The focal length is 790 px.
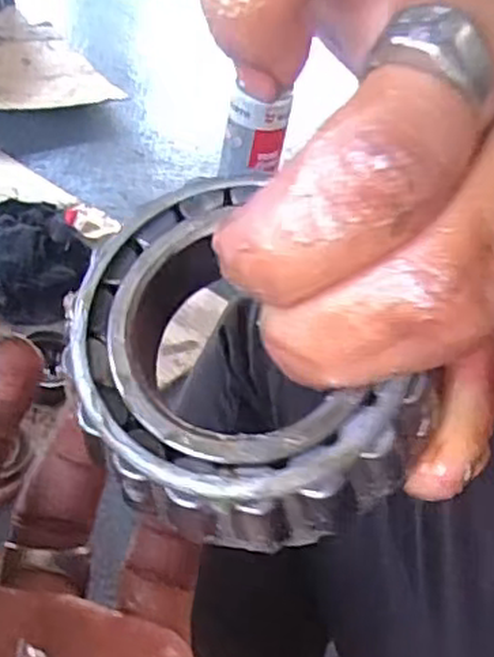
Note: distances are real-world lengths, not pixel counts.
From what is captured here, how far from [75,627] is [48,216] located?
74.5 cm

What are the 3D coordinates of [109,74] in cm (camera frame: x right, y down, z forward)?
(-21.9, -40.6, 123.6)

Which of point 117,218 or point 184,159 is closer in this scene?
point 117,218

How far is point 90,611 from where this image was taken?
17.4cm

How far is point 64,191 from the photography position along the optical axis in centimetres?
95.5

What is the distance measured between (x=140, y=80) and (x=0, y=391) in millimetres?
1145

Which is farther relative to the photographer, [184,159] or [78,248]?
[184,159]

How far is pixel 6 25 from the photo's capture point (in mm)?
1264

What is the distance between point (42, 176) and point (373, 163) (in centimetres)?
93.2

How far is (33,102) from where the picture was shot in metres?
1.062

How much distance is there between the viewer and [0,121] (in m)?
1.016

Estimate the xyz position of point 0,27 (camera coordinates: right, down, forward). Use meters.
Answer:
(-0.407, -0.499, 1.267)

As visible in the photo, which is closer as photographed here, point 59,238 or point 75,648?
point 75,648

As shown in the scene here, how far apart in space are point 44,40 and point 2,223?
1.872 feet

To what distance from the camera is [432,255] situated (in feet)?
0.370

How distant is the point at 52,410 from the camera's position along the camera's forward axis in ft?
2.279

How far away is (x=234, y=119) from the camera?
0.834m

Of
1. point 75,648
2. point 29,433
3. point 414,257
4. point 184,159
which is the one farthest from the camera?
point 184,159

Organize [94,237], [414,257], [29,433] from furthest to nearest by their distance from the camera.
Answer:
[94,237] → [29,433] → [414,257]

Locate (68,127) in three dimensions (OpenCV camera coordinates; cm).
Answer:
(-24.4, -27.6, 105.8)

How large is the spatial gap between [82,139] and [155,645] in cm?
96.8

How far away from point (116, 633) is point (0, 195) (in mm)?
823

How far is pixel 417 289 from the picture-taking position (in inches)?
4.47
